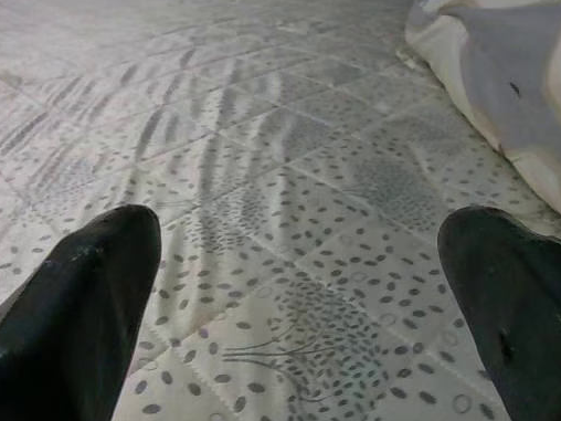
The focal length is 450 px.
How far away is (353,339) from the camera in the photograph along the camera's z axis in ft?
0.872

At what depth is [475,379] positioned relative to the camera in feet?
0.810

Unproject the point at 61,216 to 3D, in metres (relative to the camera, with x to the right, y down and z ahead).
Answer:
(-0.176, 0.005, 0.359)

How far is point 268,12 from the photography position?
35.82 inches

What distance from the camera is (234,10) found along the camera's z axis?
930mm

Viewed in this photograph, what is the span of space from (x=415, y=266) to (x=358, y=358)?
0.300 ft

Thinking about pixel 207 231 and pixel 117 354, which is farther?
pixel 207 231

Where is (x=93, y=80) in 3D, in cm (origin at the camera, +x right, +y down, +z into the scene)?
(-25.5, -17.7, 60.4)

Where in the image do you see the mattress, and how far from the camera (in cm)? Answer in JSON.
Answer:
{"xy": [251, 124], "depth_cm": 49.2}

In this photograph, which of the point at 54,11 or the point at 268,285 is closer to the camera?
the point at 268,285

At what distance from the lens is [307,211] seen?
365mm

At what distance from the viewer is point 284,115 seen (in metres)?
0.511

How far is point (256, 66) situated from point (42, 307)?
0.621m

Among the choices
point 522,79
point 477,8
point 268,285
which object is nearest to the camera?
point 268,285

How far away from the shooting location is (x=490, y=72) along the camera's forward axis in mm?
448

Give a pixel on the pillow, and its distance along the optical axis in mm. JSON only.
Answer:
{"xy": [537, 59], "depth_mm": 377}

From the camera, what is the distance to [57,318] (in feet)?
0.198

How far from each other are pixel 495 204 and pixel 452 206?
39 mm

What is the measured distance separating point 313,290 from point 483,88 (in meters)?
0.308
